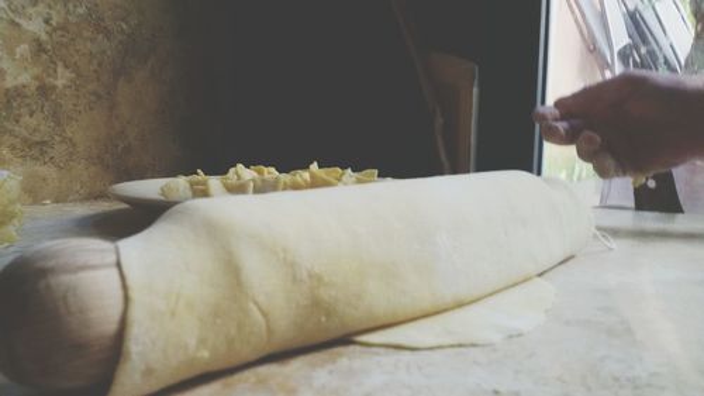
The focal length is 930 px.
point x=330, y=214 distance from viewpoint (meters) = 0.671
viewer distance to the white plate located at x=142, y=193 (meters) = 0.895
estimated depth of point x=156, y=298 (meters) = 0.568
lens-to-point x=227, y=285 distance (meters) = 0.596
point x=621, y=93 z-depth (meters) = 1.024
Euclidean the white plate located at x=142, y=193–point x=621, y=93 (meters) = 0.529
